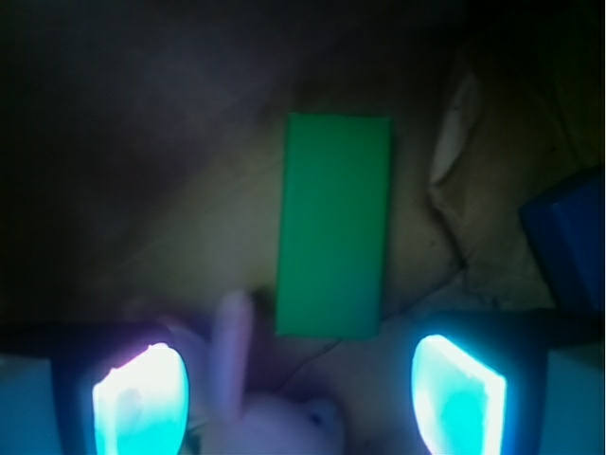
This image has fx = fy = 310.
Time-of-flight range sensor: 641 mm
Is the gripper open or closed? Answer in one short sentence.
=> The gripper is open.
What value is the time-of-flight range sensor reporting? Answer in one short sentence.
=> The time-of-flight range sensor reads 641 mm.
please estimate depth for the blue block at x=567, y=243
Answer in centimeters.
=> 7.3cm.
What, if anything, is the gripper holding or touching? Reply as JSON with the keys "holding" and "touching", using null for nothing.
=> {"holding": null, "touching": null}
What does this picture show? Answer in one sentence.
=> A dim view from a gripper camera shows a green rectangular block on a brownish, creased surface, with a blue object at the right, a pale pinkish plush-like object at the bottom, and brightly glowing gripper fingers at the lower corners.
